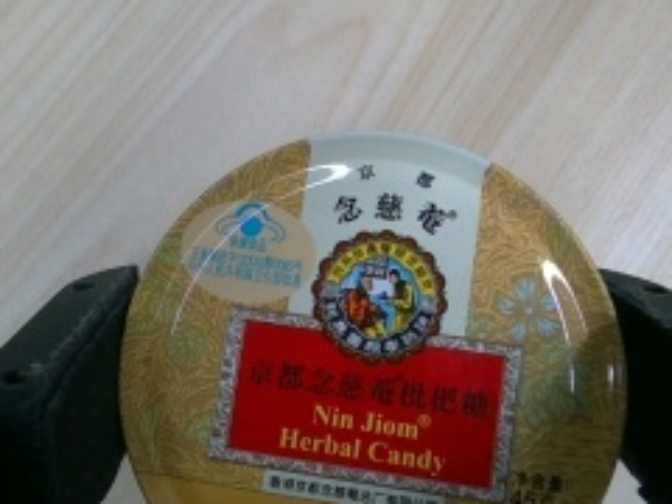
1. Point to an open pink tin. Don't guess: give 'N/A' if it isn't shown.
N/A
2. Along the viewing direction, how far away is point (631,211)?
0.161 meters
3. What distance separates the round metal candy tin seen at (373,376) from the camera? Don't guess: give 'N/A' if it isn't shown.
0.077 meters
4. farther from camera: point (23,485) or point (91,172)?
point (91,172)
